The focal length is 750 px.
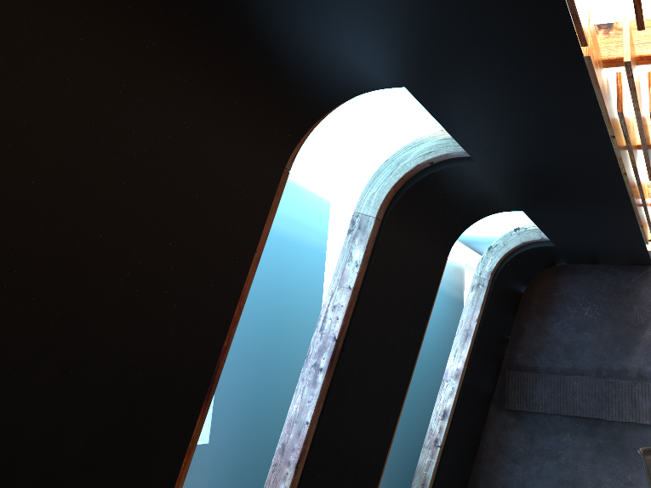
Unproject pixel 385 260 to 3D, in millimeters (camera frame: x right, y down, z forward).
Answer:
(433, 115, 5416)

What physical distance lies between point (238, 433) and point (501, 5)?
4075mm

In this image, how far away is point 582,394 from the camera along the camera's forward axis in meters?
9.05

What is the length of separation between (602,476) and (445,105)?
21.2 ft

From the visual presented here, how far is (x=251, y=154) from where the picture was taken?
3.60 metres

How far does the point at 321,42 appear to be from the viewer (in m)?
3.20

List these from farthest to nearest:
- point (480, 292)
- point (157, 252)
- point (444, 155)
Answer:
1. point (480, 292)
2. point (444, 155)
3. point (157, 252)

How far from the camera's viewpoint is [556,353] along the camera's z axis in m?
9.26

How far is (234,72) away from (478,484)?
754 centimetres

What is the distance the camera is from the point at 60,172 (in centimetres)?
263

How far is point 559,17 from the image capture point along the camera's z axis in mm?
2807

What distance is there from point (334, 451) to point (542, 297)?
4.79m

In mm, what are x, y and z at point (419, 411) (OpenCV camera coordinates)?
(1178, 2062, 9690)

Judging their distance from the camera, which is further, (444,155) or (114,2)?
(444,155)

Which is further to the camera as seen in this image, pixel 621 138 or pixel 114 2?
pixel 621 138

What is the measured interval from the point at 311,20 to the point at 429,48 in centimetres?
55

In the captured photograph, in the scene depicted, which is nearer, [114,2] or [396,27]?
[114,2]

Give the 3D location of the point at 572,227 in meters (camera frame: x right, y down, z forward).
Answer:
(2.25, -0.15, 6.88)

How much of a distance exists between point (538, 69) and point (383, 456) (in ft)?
13.3

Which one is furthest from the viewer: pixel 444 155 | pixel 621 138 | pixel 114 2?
pixel 444 155

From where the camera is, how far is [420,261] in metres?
6.04

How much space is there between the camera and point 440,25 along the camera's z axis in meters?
2.96

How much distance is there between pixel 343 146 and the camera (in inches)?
266
